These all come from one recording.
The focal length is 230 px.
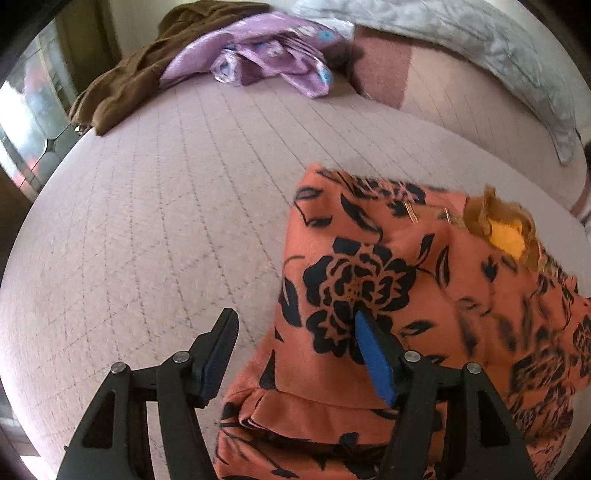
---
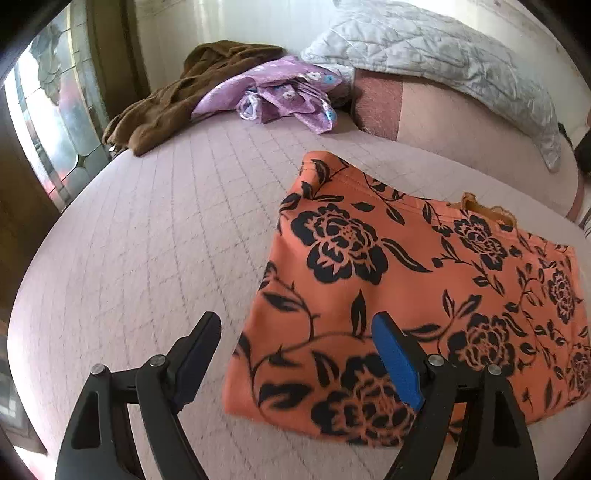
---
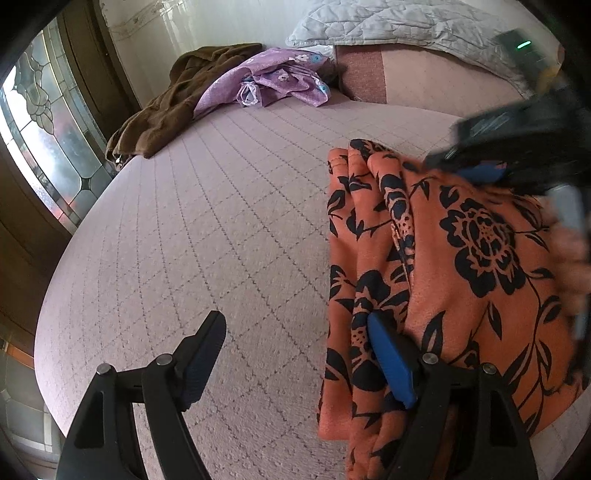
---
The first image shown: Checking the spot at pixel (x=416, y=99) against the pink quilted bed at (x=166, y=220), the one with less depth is the pink quilted bed at (x=166, y=220).
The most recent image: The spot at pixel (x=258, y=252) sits 177 millimeters from the camera.
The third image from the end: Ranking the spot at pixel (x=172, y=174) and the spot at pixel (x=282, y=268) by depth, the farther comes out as the spot at pixel (x=172, y=174).
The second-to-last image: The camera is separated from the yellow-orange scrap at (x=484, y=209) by 219 millimeters.
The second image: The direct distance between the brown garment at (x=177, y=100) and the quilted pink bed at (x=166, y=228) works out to 327 millimeters.
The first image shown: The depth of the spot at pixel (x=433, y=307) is 128 millimeters.
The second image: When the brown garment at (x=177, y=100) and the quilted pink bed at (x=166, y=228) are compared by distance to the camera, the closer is the quilted pink bed.
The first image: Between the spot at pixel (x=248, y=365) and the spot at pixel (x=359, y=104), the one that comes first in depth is the spot at pixel (x=248, y=365).
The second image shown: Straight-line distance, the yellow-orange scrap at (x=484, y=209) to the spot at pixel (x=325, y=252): 244 millimeters.
